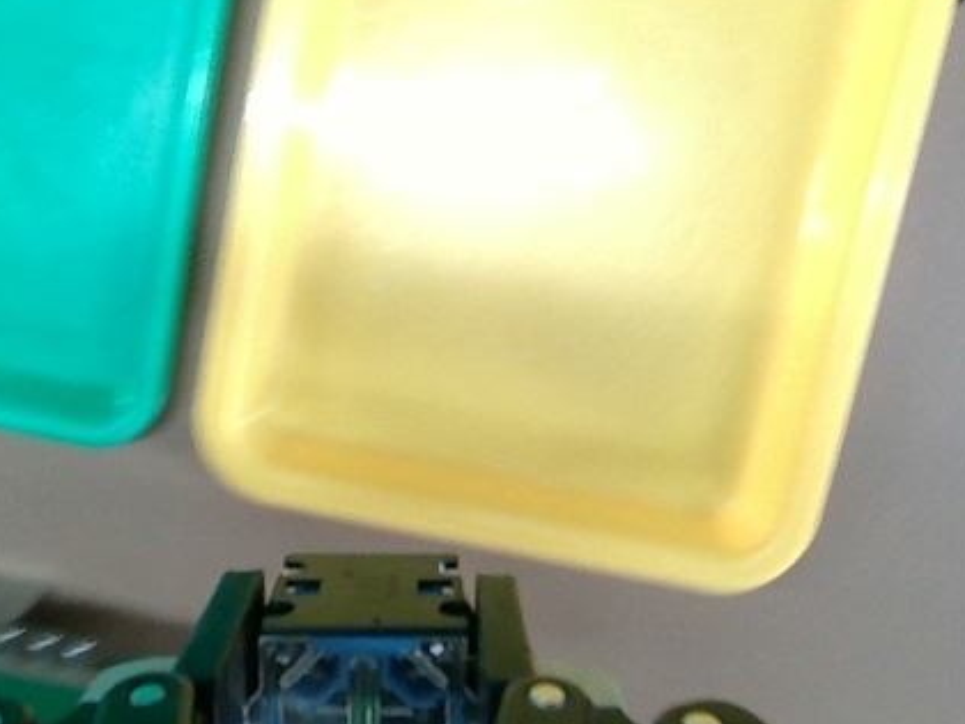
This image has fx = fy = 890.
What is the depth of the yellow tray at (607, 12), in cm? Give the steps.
Real size ≈ 26.4 cm
Edges: (255, 77), (901, 197)
Size in pixels = √((901 − 255)² + (197 − 77)²) = 657 px
Depth = focal length × real size ÷ size in pixels = 890 × 26.4 ÷ 657 = 35.8 cm
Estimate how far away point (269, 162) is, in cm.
36.2
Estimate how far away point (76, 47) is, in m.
0.38
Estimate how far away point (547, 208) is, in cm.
38.5
